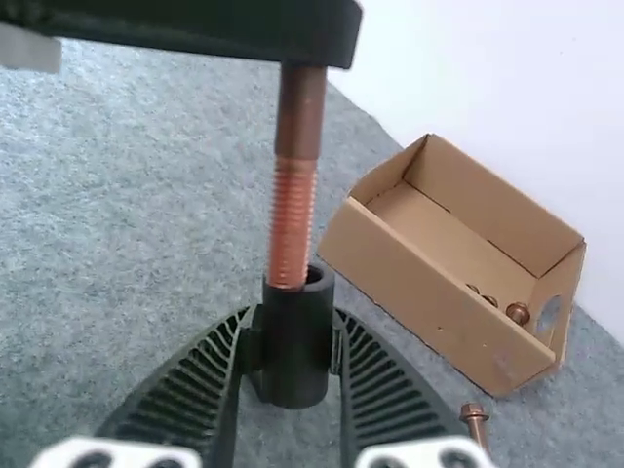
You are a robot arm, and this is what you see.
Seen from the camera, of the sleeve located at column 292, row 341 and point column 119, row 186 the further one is point column 119, row 186.
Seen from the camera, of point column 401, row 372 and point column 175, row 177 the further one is point column 175, row 177.
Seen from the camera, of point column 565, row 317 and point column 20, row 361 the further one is point column 565, row 317.
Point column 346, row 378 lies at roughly 0.099 m from the camera.
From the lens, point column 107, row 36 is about 0.092 m away.
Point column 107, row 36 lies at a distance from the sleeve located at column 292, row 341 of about 0.084 m.
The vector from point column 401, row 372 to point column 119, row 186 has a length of 0.313 m.
